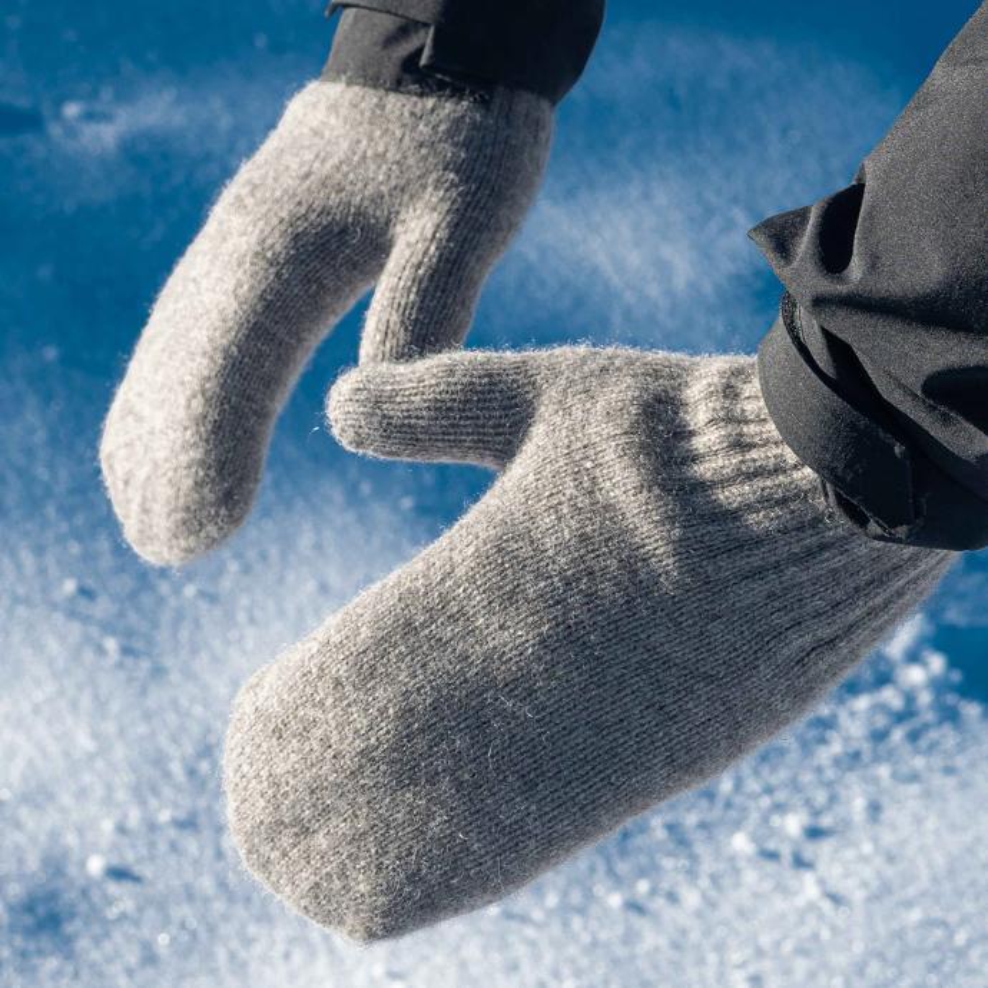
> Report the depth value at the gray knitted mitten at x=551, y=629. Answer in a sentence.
It's 0.673 m away.
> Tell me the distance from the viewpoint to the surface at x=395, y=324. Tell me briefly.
Roughly 0.726 m.
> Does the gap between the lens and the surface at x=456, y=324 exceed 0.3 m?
yes
